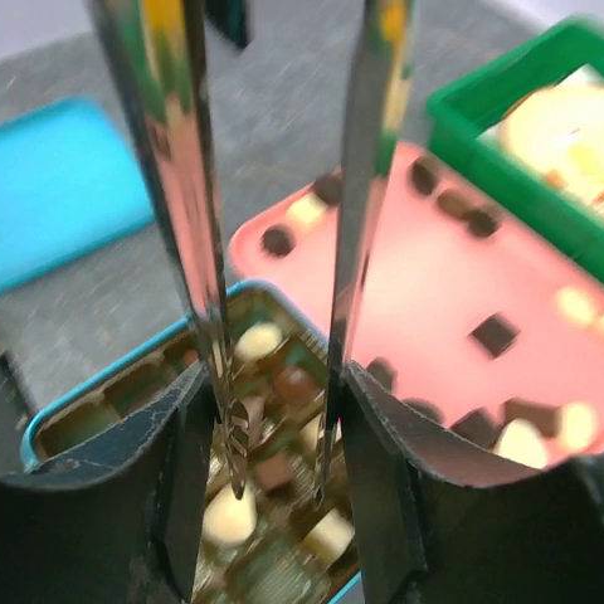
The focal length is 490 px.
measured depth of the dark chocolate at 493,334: 14.6 in
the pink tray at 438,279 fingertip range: 11.6 in
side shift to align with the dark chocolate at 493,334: Right: 6.4 in
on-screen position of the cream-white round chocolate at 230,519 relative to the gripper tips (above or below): Below
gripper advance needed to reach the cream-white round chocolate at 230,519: 0.4 in
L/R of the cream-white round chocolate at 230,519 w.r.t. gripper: Left
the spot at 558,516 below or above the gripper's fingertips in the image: Below
